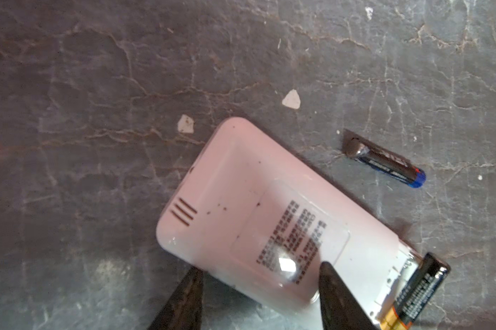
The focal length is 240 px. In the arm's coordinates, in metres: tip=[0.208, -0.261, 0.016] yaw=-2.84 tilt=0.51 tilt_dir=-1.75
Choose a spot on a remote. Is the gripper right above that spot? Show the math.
Remote: at (254, 202)
Where the gripper would land: (258, 279)
Offset right in the image ≈ -0.002 m
Offset up in the image ≈ 0.030 m
Image right, in the arm's axes = (cos(yaw), sin(yaw)) = (cos(-2.84), sin(-2.84)) = (-0.955, -0.297)
Image up, in the arm's axes = (-sin(yaw), cos(yaw)) = (0.297, -0.955)
Move = offset right × image right + offset up × image up = -0.002 × (-0.955, -0.297) + 0.030 × (0.297, -0.955) = (0.011, -0.028) m
Target = tip + move = (0.208, -0.261) + (0.011, -0.028) = (0.219, -0.289) m
Length of the move = √(0.011² + (-0.028)²) = 0.030 m
Lined up (within 0.02 m)? 0.030 ≥ 0.02, so no
